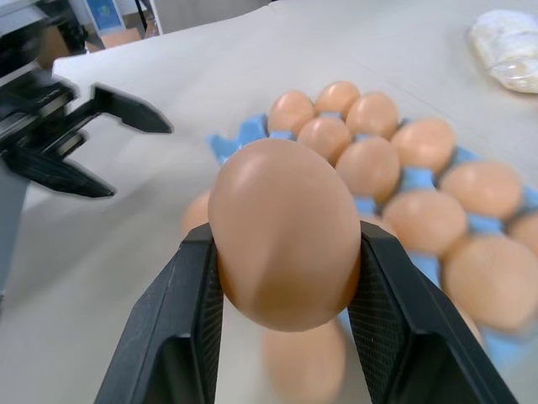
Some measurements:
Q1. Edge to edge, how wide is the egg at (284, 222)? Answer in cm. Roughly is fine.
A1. 3 cm

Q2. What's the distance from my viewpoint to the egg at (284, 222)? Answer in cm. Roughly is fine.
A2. 7 cm

